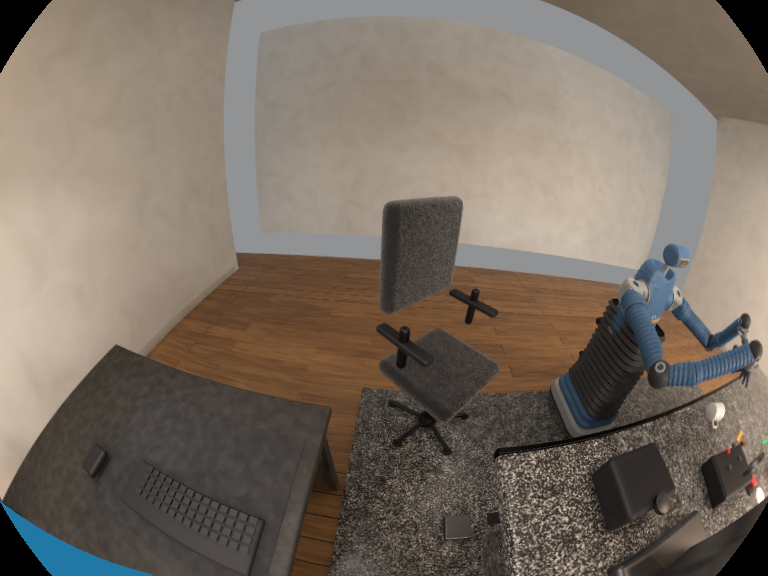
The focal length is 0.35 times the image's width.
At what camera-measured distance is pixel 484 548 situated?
0.727 m

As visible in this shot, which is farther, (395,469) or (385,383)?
(385,383)

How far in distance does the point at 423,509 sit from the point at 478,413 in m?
0.771

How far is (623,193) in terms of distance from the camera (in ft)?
12.340

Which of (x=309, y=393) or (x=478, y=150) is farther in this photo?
(x=478, y=150)

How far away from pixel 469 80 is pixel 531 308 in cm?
375.8

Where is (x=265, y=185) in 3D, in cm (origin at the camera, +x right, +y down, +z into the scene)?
(-227.2, -196.6, 447.7)

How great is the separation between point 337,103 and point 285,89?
1056mm

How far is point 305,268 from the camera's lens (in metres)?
3.505

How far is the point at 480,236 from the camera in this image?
15.252 ft

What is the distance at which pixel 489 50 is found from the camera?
9.729 ft

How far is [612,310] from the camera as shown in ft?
3.840

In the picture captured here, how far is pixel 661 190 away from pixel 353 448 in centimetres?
779.5

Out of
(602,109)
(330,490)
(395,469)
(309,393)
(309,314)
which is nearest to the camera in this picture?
(330,490)

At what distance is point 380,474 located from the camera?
121.2 cm

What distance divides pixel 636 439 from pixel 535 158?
15.585ft

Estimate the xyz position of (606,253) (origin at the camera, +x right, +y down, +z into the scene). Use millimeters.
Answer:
(5002, -776, 4451)

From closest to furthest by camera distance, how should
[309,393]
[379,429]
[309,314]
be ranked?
[379,429], [309,393], [309,314]

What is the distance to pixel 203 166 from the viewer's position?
91.64 inches

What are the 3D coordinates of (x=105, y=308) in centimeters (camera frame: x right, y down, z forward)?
(-224.5, 16.5, 128.1)

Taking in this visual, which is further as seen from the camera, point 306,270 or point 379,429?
point 306,270

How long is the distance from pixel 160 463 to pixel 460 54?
5535 millimetres

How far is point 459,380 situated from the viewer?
117.9 centimetres
